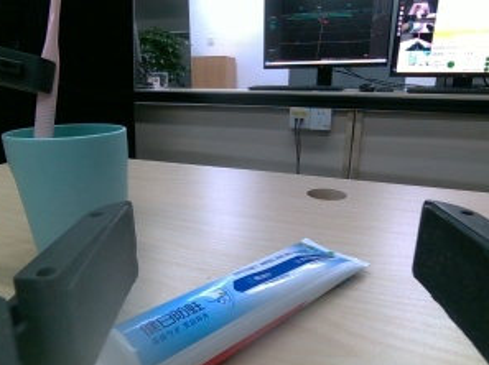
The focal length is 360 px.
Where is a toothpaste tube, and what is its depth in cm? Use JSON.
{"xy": [167, 346], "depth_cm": 15.0}
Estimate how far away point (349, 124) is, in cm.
143.8
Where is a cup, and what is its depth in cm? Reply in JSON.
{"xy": [66, 166], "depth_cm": 24.0}
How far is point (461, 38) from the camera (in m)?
1.45
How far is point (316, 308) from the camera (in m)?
0.23
